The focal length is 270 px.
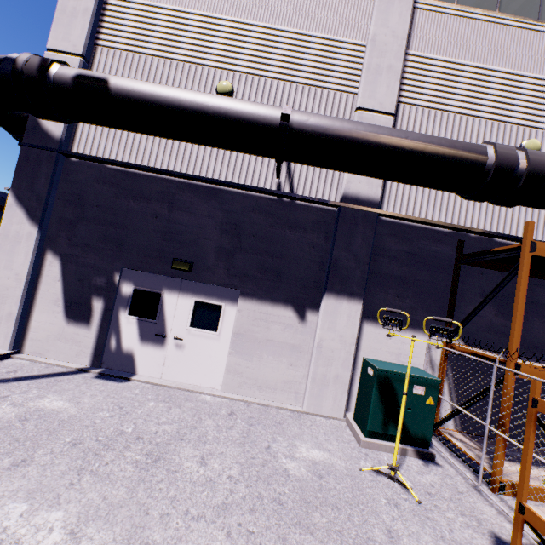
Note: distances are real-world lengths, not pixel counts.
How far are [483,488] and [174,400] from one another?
5791 mm

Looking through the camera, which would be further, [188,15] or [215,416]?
[188,15]

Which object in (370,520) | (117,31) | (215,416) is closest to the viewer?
(370,520)

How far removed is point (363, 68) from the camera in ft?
22.9

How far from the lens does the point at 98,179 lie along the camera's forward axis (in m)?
6.89

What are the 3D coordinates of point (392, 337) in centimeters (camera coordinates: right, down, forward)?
(297, 161, 671)

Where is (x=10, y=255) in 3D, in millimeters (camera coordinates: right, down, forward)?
(-6280, -419, 6535)

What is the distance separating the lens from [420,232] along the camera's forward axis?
271 inches

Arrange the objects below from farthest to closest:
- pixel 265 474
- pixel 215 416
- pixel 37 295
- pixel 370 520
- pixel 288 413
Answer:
pixel 37 295 → pixel 288 413 → pixel 215 416 → pixel 265 474 → pixel 370 520

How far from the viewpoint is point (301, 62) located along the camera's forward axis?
7.14 meters

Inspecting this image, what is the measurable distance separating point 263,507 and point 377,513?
1584mm

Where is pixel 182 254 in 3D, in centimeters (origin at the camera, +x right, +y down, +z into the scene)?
(-224, -46, 679)

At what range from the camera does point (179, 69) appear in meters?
7.09

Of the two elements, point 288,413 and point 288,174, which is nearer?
point 288,413

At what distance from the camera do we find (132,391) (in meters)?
5.87

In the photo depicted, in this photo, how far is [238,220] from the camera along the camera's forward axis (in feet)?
22.5

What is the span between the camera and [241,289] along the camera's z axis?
22.1ft

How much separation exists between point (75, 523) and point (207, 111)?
6352 millimetres

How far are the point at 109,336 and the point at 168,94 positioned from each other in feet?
18.5

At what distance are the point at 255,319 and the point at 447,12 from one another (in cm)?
959

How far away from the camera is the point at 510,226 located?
6918mm

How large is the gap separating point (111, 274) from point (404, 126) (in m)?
8.32

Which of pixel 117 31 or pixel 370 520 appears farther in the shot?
pixel 117 31
